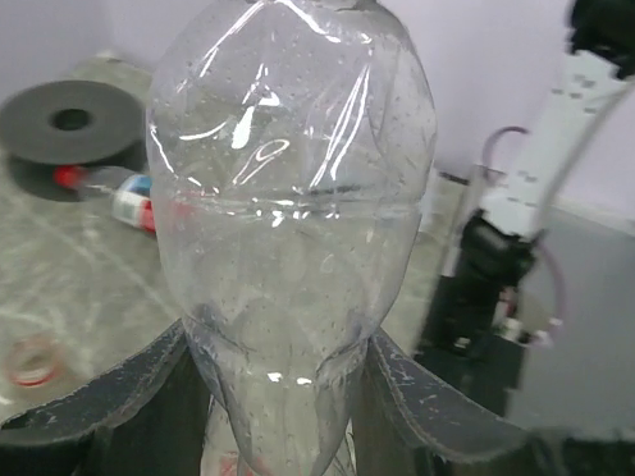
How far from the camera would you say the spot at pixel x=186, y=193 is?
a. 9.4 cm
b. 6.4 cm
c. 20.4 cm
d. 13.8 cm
a. 9.4 cm
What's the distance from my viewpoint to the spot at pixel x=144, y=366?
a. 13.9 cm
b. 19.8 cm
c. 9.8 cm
c. 9.8 cm
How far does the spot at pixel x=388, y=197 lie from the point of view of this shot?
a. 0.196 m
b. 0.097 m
b. 0.097 m
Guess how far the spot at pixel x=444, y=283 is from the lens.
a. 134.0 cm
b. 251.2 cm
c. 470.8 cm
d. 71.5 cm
d. 71.5 cm
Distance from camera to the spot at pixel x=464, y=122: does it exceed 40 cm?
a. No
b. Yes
b. Yes
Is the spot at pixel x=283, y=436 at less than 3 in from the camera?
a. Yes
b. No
b. No
